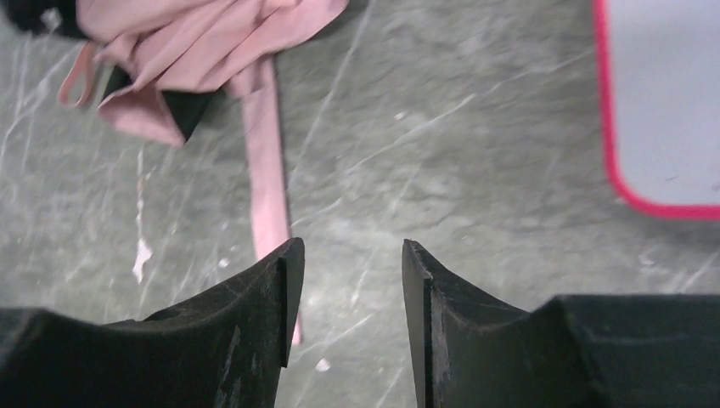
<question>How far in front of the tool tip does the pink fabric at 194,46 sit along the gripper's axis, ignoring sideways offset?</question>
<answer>About 14.7 cm along the axis.</answer>
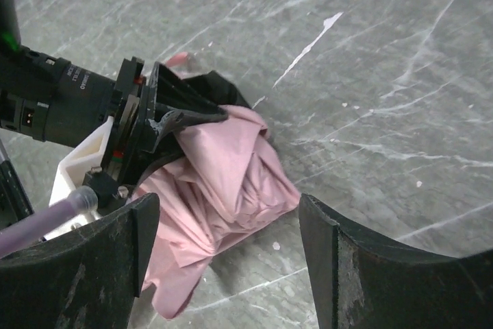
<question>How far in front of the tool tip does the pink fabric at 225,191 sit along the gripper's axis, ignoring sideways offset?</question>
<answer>About 4.6 cm along the axis.</answer>
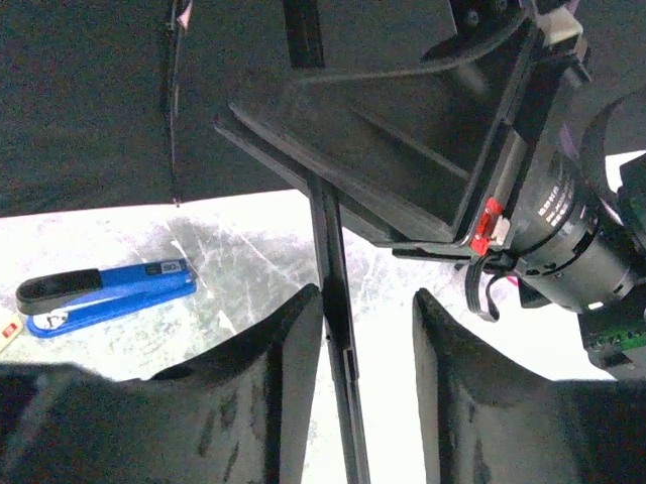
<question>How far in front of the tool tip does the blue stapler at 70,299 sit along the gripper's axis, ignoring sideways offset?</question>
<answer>About 13.1 cm along the axis.</answer>
